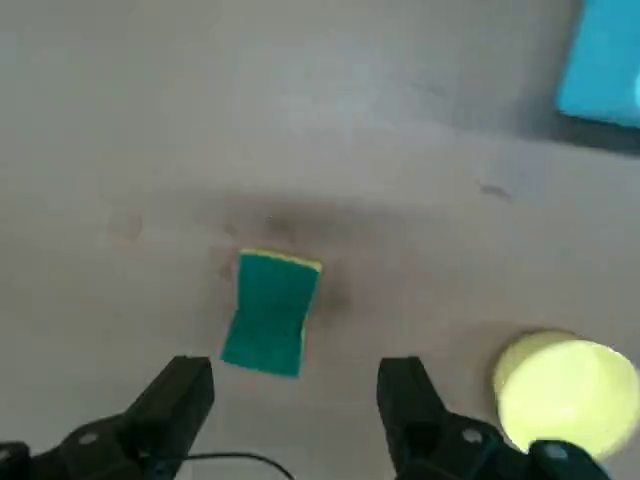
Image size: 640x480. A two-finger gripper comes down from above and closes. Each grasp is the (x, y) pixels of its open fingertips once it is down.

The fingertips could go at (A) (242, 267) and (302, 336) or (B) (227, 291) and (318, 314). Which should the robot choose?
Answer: B

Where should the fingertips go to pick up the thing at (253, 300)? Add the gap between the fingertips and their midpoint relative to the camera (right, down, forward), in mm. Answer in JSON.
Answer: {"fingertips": [[227, 298], [319, 316]], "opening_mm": 84, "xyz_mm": [-45, 57, 349]}

